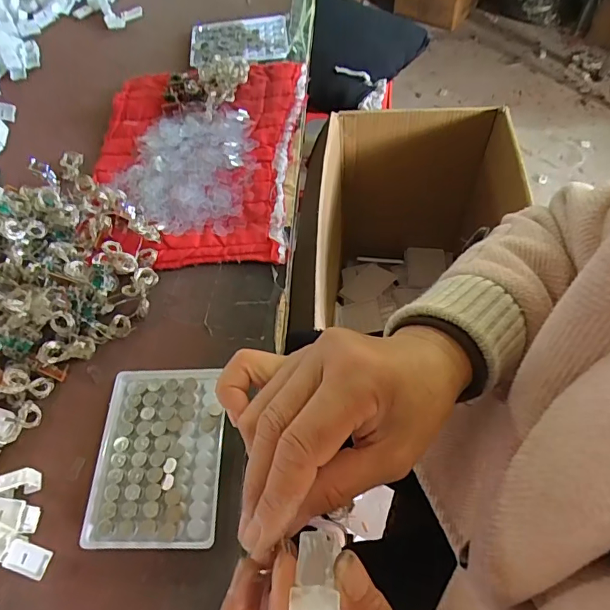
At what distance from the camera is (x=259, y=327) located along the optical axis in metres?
0.401

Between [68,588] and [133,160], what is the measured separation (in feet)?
1.341

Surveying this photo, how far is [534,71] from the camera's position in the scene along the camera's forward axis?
1673 mm

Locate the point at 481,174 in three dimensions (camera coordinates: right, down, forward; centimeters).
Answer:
(37.8, -27.8, 98.6)

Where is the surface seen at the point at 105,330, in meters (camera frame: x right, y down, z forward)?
(-0.175, 0.023, 0.401)

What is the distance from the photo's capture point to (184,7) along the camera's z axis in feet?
2.328

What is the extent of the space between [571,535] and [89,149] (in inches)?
22.54

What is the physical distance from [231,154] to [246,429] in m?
0.362

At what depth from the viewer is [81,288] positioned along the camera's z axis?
40.8 centimetres

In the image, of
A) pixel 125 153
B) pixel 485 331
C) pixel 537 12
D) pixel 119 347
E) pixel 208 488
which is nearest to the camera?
pixel 485 331

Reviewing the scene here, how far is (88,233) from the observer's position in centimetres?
44.4

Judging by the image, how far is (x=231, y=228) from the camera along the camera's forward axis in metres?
0.450

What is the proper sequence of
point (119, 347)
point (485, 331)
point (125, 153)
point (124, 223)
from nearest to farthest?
1. point (485, 331)
2. point (119, 347)
3. point (124, 223)
4. point (125, 153)

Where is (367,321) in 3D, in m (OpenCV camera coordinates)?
(0.147, 0.038, 1.087)

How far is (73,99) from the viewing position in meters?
0.589

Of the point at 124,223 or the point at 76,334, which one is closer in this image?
the point at 76,334

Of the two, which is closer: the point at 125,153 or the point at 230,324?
the point at 230,324

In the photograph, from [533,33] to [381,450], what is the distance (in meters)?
2.102

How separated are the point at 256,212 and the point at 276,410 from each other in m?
0.296

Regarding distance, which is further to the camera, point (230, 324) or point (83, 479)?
point (230, 324)

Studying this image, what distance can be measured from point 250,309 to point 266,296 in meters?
0.018

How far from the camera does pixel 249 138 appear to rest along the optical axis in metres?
0.510

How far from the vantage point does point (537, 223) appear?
0.332m
